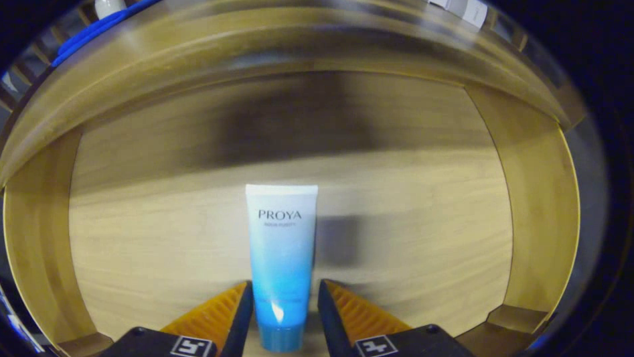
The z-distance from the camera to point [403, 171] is 6 inches.
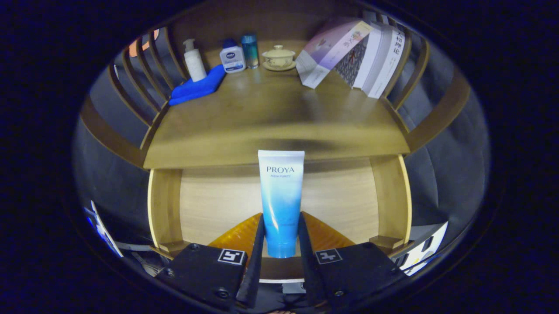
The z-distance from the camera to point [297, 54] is 11 inches.
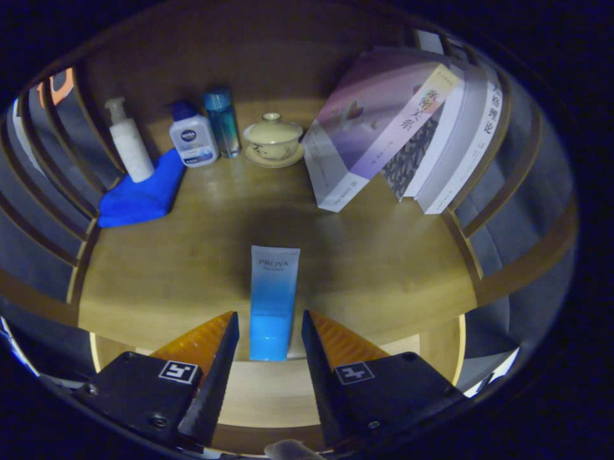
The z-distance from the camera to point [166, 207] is 9 inches.
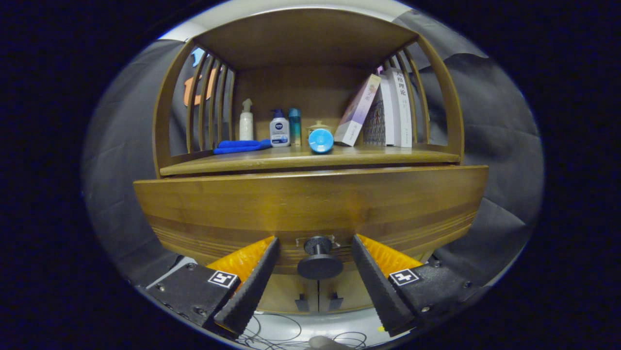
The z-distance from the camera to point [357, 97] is 14 inches.
